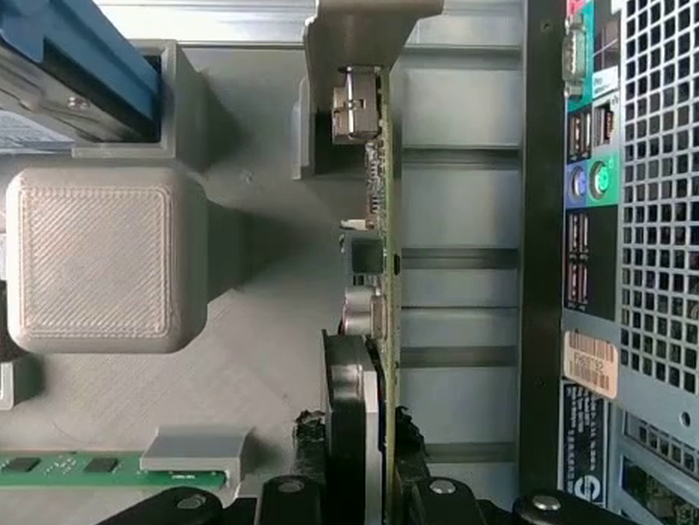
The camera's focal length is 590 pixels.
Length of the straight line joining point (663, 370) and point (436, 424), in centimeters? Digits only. 9.8
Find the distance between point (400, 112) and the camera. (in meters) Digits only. 0.237
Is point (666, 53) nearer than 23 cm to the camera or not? Yes.
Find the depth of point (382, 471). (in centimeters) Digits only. 12.9
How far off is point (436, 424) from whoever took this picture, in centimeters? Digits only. 24.2
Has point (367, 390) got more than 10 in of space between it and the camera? No.
